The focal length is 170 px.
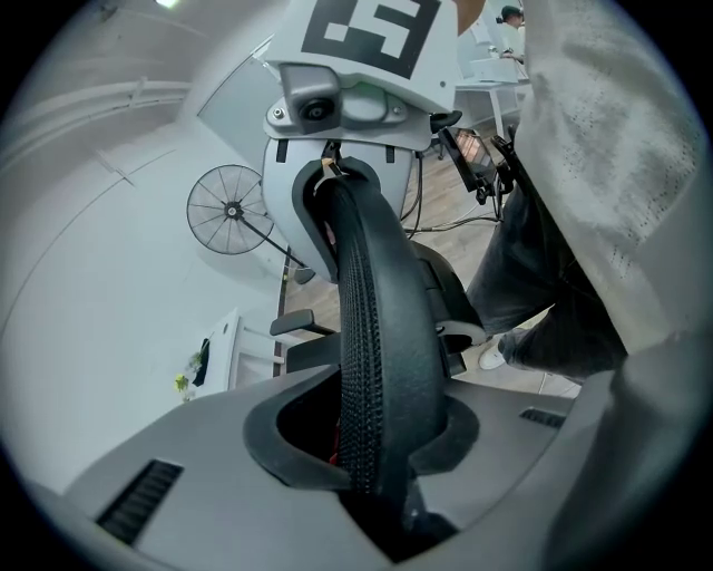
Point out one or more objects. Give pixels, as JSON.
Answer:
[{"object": "black mesh backrest", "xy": [373, 336]}]

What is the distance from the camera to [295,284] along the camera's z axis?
228.3 centimetres

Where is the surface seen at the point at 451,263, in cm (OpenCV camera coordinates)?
(76.7, -15.5, 127.3)

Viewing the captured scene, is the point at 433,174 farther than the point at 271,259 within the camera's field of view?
No

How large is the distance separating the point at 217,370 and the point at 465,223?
7.148 feet

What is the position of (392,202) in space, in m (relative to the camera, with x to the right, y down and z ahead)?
(0.029, -0.067, 0.132)

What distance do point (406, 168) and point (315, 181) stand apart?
74 millimetres

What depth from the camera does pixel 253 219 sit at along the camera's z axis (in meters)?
1.623

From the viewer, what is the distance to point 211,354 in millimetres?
905

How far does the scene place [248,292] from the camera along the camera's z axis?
1.779 m

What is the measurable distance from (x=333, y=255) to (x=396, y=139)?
108mm

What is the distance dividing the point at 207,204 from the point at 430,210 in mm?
2233

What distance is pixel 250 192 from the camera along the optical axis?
1.499 metres

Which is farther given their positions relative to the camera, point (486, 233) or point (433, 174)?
point (433, 174)

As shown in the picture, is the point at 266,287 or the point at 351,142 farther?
the point at 266,287

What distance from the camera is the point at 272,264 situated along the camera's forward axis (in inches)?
90.21

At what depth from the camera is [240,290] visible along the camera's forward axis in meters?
1.677

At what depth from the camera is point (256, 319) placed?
1.728 m
